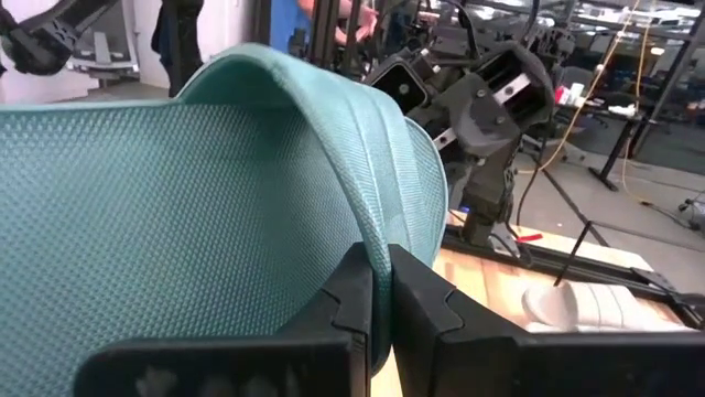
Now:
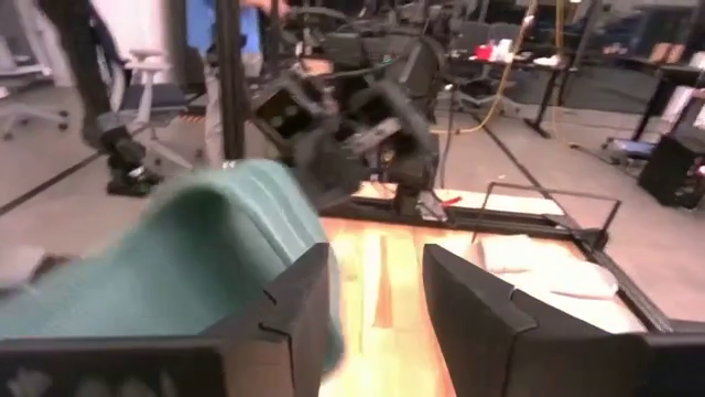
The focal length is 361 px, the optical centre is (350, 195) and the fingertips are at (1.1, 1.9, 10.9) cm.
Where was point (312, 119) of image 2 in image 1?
[425, 96]
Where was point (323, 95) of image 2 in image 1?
[432, 77]
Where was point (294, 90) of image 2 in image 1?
[409, 68]
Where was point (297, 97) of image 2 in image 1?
[412, 74]
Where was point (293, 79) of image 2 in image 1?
[405, 60]
